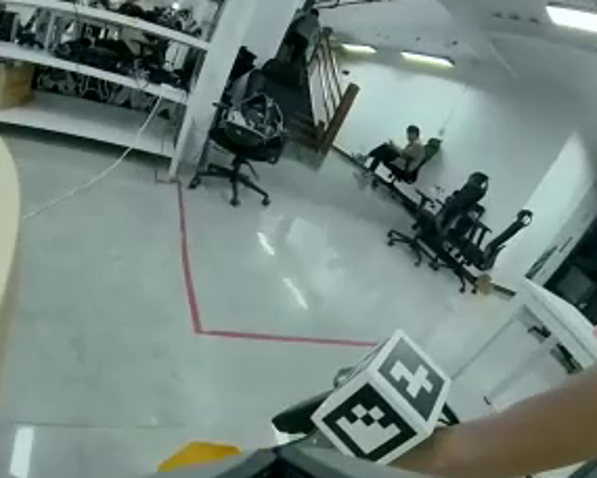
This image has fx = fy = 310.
point 26,309 depth estimate = 2.7 feet
nearer of point 59,45 and point 218,296 = point 218,296
depth at point 302,248 = 7.4 feet
deeper of point 470,42 and point 459,401 = point 470,42
measured distance point 470,42 to point 59,45 = 15.6 feet
point 317,53 depth (from camera) = 18.4 feet
3D dist point 459,401 to point 302,248 = 4.6 feet
